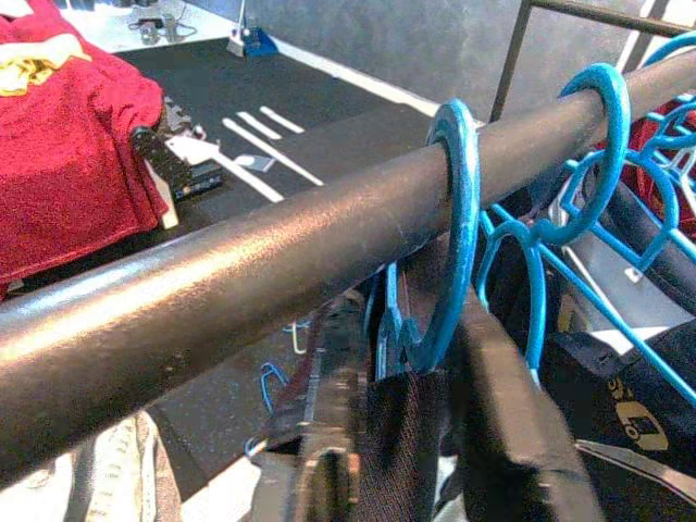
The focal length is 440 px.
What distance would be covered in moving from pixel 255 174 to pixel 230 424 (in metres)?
0.877

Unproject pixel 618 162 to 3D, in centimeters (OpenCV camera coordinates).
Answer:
(7.2, -2.6, 11.7)

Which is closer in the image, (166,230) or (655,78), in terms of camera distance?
(655,78)

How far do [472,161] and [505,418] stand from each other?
4.4cm

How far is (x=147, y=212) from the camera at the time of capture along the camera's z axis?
1046mm

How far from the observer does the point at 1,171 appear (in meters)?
0.842

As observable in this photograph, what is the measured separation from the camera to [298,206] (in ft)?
0.248

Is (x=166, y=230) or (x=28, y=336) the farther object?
(x=166, y=230)

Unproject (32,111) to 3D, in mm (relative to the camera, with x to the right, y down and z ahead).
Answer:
(-645, -301, 888)

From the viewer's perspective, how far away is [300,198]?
3.07 inches

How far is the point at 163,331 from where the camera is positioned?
61 mm

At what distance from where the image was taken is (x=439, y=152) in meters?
0.089

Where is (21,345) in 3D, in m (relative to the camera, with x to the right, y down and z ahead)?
(-0.047, 0.012, 0.062)

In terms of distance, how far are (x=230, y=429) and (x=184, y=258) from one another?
92.3 centimetres

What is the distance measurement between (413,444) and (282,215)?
4.6 cm

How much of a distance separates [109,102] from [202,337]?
1.049 m

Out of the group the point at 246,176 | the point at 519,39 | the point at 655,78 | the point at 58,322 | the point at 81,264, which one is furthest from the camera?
the point at 246,176

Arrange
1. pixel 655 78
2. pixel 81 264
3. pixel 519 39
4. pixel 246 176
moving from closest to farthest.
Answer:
pixel 655 78, pixel 519 39, pixel 81 264, pixel 246 176

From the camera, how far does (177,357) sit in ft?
0.225

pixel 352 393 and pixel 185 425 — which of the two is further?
pixel 185 425

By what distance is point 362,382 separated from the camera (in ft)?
0.253

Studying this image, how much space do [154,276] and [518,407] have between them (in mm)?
56

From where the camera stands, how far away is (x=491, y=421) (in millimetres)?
64
